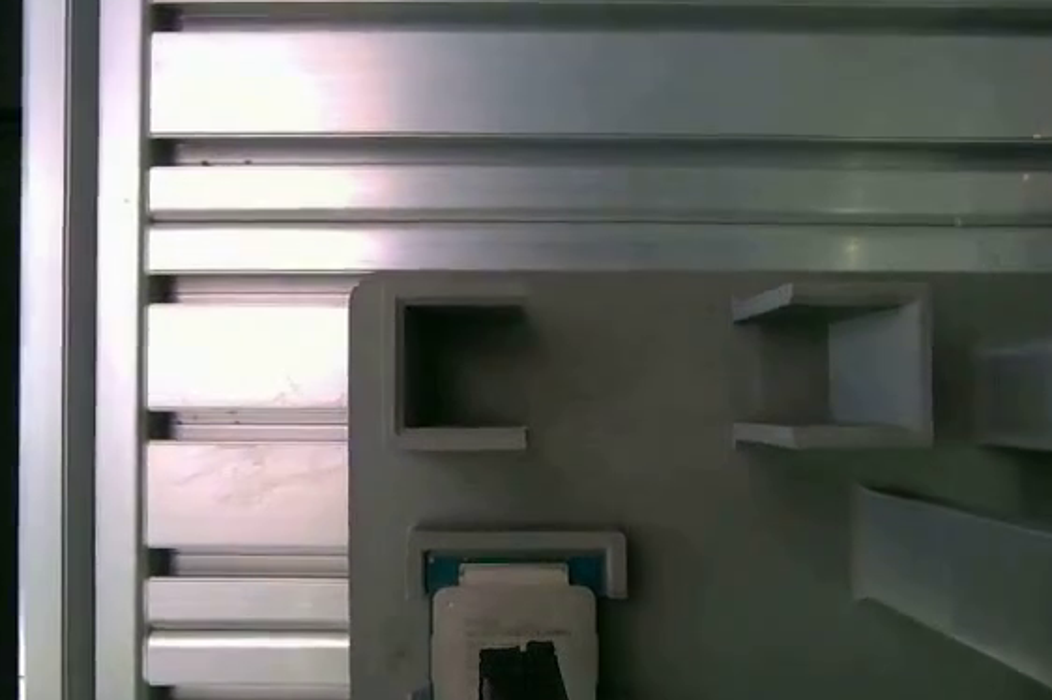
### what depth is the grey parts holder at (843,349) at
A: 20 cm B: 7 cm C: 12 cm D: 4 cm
A

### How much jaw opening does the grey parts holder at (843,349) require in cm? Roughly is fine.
5 cm.

